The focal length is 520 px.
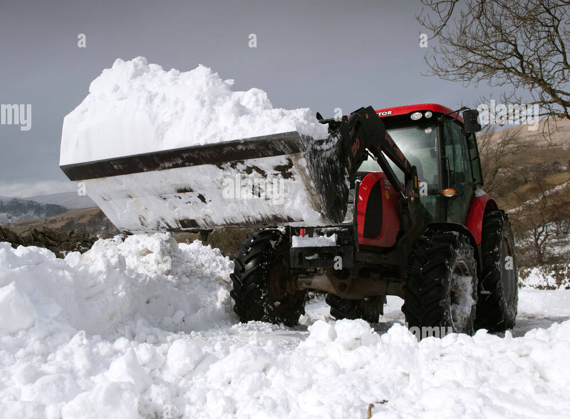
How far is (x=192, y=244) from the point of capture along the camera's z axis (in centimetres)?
801

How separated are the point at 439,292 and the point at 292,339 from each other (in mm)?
1280

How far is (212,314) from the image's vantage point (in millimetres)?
5627

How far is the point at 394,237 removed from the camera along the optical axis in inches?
190

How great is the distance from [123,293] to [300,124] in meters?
2.16

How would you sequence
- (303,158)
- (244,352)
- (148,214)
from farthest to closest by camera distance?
1. (148,214)
2. (303,158)
3. (244,352)

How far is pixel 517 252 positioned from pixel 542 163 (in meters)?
6.79

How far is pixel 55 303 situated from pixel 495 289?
14.0 ft

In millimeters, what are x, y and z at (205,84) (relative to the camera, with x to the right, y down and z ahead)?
(-669, -1044, 4328)

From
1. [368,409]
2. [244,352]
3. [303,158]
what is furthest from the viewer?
[303,158]

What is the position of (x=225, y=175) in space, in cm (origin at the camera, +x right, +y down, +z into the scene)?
(-50, -28, 427)

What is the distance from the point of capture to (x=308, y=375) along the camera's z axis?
2848 millimetres

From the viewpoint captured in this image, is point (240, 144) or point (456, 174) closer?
point (240, 144)

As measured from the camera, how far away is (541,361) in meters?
2.82

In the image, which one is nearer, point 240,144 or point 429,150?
point 240,144

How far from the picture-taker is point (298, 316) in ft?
18.8

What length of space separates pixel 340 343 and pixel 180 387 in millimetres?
1026

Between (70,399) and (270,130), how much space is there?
2297 millimetres

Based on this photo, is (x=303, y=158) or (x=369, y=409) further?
(x=303, y=158)

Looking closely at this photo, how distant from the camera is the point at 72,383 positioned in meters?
2.65

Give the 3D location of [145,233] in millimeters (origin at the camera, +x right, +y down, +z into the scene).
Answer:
(-1518, 260, 5567)

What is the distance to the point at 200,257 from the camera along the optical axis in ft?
23.9

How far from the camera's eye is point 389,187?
478cm
